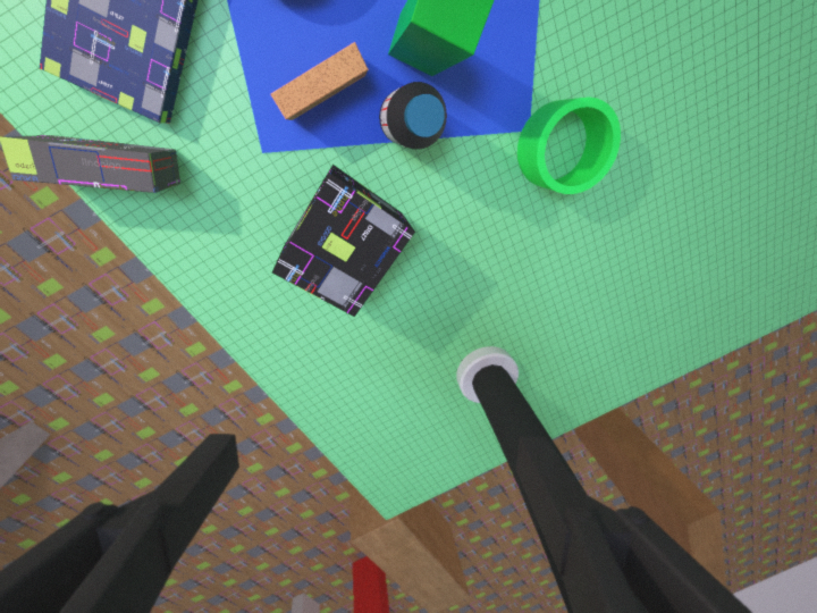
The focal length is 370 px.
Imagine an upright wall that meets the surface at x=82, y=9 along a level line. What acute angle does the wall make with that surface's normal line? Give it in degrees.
0

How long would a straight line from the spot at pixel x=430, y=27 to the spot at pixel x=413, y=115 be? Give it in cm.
5.6

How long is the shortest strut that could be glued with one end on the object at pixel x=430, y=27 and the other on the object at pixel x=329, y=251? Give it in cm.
11.7

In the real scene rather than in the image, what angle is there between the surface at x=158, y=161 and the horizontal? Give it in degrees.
90

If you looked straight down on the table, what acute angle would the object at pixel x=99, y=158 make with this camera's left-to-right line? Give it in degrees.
7

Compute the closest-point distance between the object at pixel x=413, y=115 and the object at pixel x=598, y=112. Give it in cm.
10.7

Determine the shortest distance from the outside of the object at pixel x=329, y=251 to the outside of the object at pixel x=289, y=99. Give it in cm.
5.4

